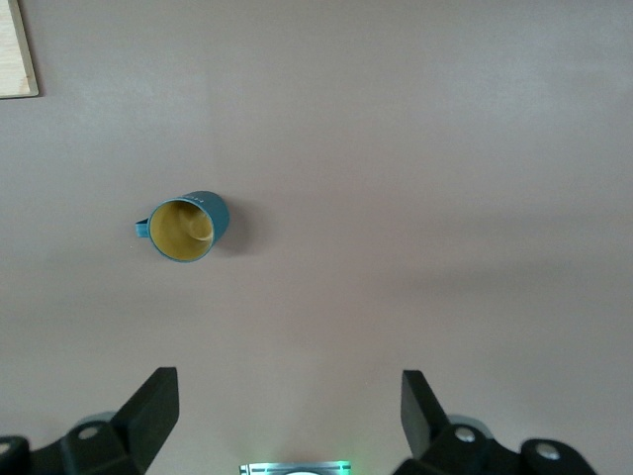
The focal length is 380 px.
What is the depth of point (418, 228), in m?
0.565
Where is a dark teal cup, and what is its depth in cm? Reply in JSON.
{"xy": [182, 229], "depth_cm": 55.0}
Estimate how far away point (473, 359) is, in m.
0.619
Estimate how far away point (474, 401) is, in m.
0.639
